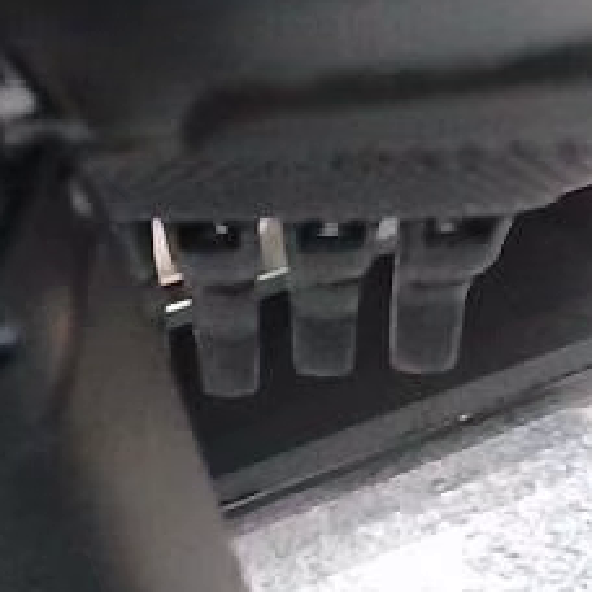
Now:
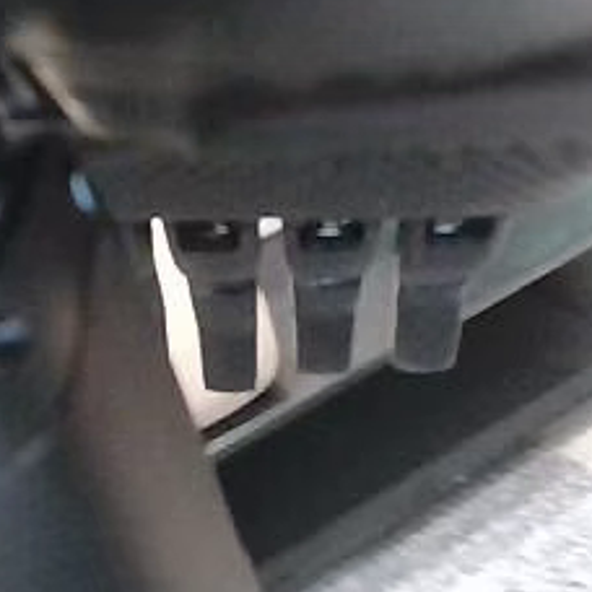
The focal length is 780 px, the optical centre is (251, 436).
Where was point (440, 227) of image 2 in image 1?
on the gripper
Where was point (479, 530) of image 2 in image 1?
[473, 479]
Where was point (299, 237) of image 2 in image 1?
on the gripper
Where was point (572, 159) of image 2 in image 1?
on the gripper
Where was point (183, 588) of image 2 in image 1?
on the gripper
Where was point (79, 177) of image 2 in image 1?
on the gripper
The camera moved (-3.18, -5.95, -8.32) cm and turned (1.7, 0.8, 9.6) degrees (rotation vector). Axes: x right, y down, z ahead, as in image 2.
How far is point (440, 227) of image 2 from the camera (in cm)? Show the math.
Same point in image 1: it moves with the camera, so can't triangulate
Depth ≈ 10.6 cm
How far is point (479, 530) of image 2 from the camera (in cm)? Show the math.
Same point in image 1: (473, 479)
Lens distortion: small
With the camera's turn undone = (473, 479) rotated by (-1.7, -0.8, -9.6) degrees = (468, 465)
Parallax in y = 465 - 530 = -65 px
Pixels from centre = 465 - 436 = 29 px
Depth = (focal length × move down - pixels from centre × move ahead) / parallax = (780 × (-5.95) - 29 × (-8.32)) / (-65) = (-4641 - (-241.28)) / (-65) = -4399.72 / (-65) = 67.7 cm
